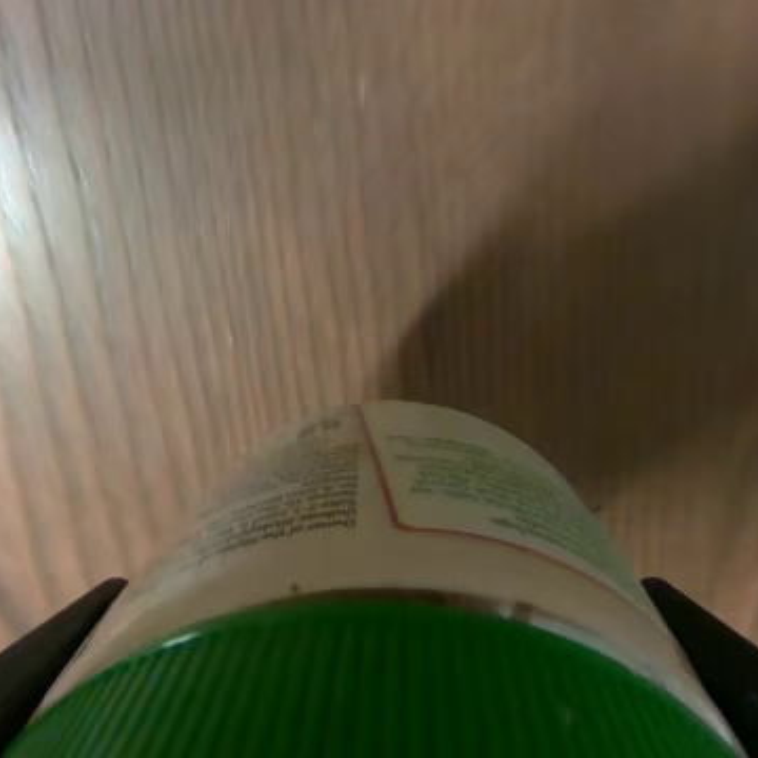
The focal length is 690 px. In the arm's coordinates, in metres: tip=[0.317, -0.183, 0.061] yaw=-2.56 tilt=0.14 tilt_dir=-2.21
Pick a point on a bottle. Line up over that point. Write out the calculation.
Bottle: at (396, 508)
Going straight down, the gripper lands at: (326, 403)
Offset right in the picture: about 0.002 m
Offset up in the picture: about 0.027 m (as if seen from straight overhead; perspective puts the point's pixel below the landing spot)
Picture right, in the arm's axes = (cos(yaw), sin(yaw)) = (cos(-2.56), sin(-2.56)) = (-0.836, -0.549)
Picture up, in the arm's axes = (-sin(yaw), cos(yaw)) = (0.549, -0.836)
Move = offset right * picture right + offset up * picture up = 0.002 * (-0.836, -0.549) + 0.027 * (0.549, -0.836) = (0.013, -0.024) m
New position = tip + move = (0.317, -0.183) + (0.013, -0.024) = (0.330, -0.207) m
Length of the move = sqrt(0.013^2 + (-0.024)^2) = 0.027 m
Lined up to begin with (within 0.02 m)? 0.027 >= 0.02, so no
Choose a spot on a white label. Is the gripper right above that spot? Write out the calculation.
White label: at (468, 476)
Going straight down, the gripper lands at: (326, 403)
Offset right in the picture: about 0.012 m
Offset up in the picture: about 0.024 m (as if seen from straight overhead; perspective puts the point's pixel below the landing spot)
Picture right, in the arm's axes = (cos(yaw), sin(yaw)) = (cos(-2.56), sin(-2.56)) = (-0.836, -0.549)
Picture up, in the arm's axes = (-sin(yaw), cos(yaw)) = (0.549, -0.836)
Move = offset right * picture right + offset up * picture up = 0.012 * (-0.836, -0.549) + 0.024 * (0.549, -0.836) = (0.003, -0.027) m
New position = tip + move = (0.317, -0.183) + (0.003, -0.027) = (0.320, -0.210) m
Length of the move = sqrt(0.003^2 + (-0.027)^2) = 0.027 m
Lined up (within 0.02 m)? 0.027 >= 0.02, so no
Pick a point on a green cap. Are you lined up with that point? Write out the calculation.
Green cap: at (386, 685)
Going straight down, the gripper lands at: (326, 403)
Offset right in the picture: about -0.002 m
Offset up in the picture: about 0.026 m (as if seen from straight overhead; perspective puts the point's pixel below the landing spot)
Picture right, in the arm's axes = (cos(yaw), sin(yaw)) = (cos(-2.56), sin(-2.56)) = (-0.836, -0.549)
Picture up, in the arm's axes = (-sin(yaw), cos(yaw)) = (0.549, -0.836)
Move = offset right * picture right + offset up * picture up = -0.002 * (-0.836, -0.549) + 0.026 * (0.549, -0.836) = (0.016, -0.021) m
New position = tip + move = (0.317, -0.183) + (0.016, -0.021) = (0.333, -0.204) m
Length of the move = sqrt(0.016^2 + (-0.021)^2) = 0.026 m
Lined up (within 0.02 m)? 0.026 >= 0.02, so no
